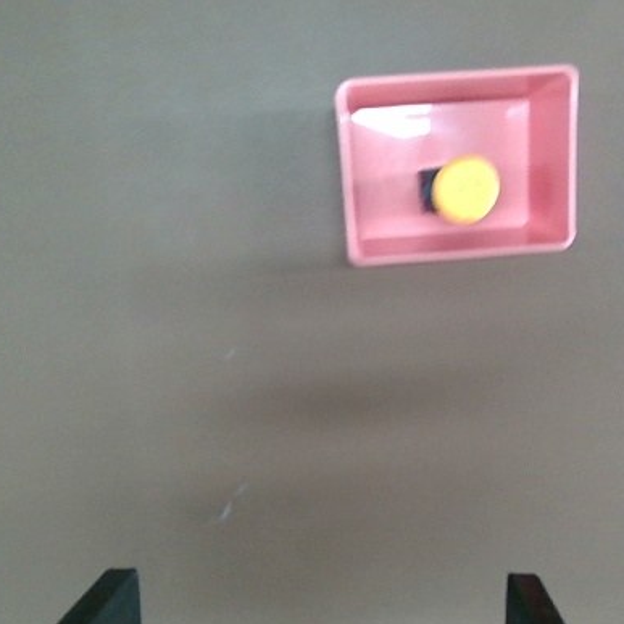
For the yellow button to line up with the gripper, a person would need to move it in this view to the left.
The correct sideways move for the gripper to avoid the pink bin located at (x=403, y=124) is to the left.
